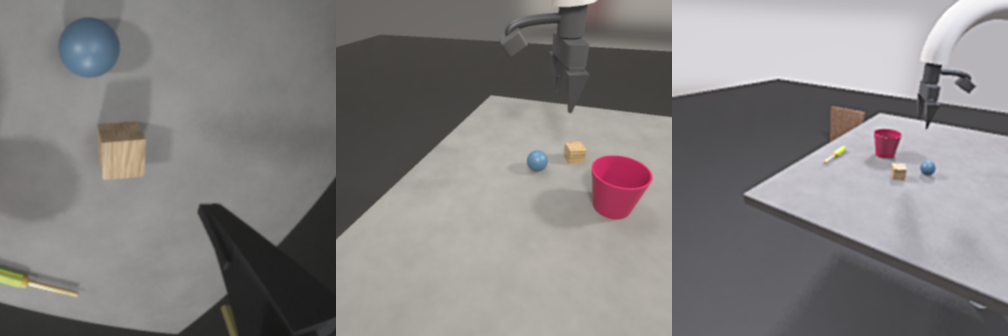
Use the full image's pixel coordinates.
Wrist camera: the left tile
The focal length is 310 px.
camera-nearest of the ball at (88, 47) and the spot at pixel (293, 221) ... ball at (88, 47)
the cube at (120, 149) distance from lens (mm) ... 236
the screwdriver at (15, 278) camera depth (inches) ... 12
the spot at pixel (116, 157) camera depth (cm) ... 24
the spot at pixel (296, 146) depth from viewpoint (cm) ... 33
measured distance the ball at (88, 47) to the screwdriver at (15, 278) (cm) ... 27
